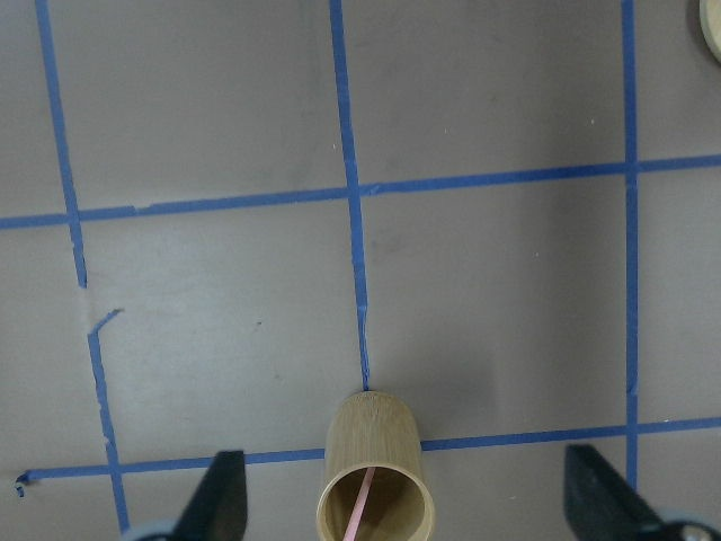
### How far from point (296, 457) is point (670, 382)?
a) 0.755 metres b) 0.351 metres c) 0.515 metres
b

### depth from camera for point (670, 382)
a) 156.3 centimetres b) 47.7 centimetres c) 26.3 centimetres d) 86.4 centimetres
b

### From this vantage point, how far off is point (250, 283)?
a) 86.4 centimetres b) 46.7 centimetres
b

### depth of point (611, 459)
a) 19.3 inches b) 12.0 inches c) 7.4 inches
a

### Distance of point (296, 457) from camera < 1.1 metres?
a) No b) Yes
b

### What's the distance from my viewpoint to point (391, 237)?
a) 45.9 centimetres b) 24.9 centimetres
a

